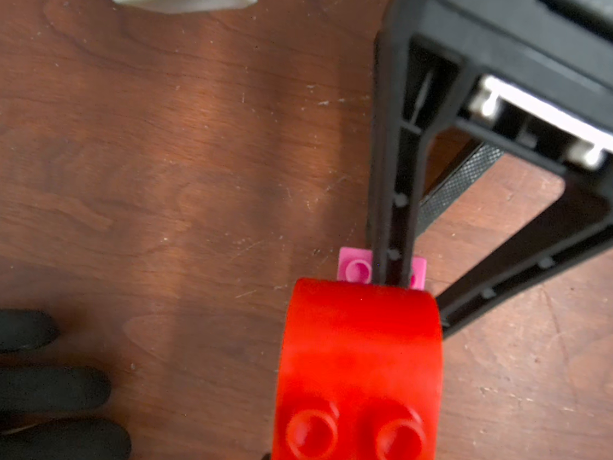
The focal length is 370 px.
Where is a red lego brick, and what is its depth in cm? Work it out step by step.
Position in the image: (361, 358)
Edge pixels: (275, 413), (437, 428)
Apparent size = sqrt((437 - 275)^2 + (428 - 413)^2) = 163 px
True size: about 3.0 cm
Depth = focal length * true size / apparent size = 370 * 3.0 / 163 = 6.8 cm
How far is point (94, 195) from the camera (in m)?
0.178
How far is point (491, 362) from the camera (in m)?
0.175
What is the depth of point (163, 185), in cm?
17.7
